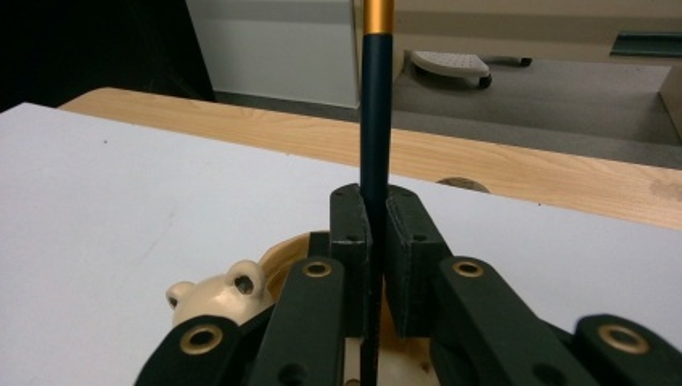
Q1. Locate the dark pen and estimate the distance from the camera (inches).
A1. (375, 103), 3.5 in

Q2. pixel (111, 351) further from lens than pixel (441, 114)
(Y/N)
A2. N

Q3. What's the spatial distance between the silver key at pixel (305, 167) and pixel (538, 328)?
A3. not visible

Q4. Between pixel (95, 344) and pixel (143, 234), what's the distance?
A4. approximately 3.2 in

